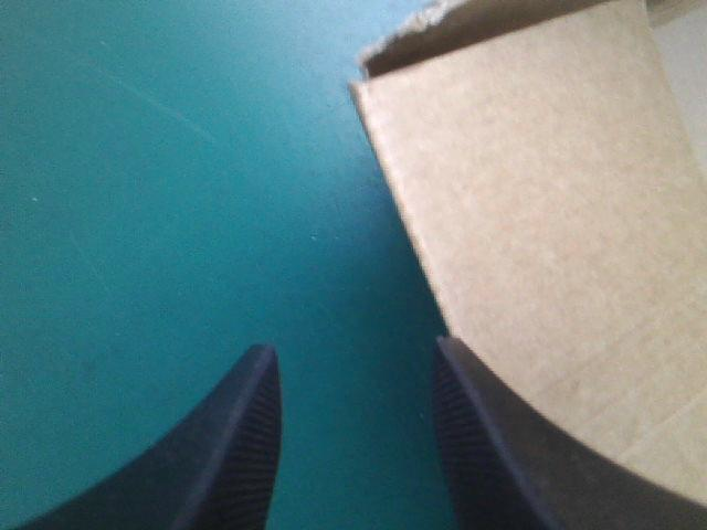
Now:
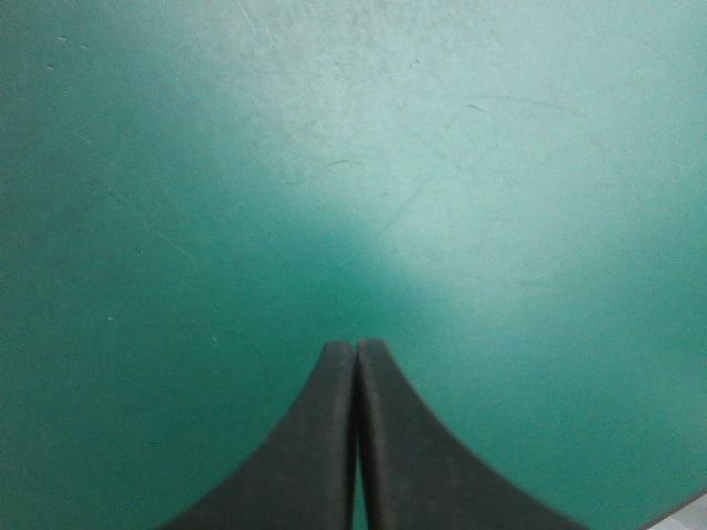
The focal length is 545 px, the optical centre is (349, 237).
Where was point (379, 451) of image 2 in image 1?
on the gripper
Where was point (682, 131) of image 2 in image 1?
out of view
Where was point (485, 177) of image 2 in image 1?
out of view
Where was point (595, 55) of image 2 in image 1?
out of view
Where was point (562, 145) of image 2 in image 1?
out of view
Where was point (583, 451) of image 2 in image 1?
out of view
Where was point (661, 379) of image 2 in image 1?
out of view
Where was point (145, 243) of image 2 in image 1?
out of view
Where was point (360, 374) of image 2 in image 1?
on the gripper
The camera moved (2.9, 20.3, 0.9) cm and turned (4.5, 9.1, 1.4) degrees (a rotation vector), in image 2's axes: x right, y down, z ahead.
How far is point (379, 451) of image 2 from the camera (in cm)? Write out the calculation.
Same point in image 1: it moves with the camera, so can't triangulate
Depth ≈ 7.6 cm
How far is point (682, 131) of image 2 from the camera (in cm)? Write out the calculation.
Same point in image 1: out of view, so can't triangulate
Depth ≈ 23.6 cm
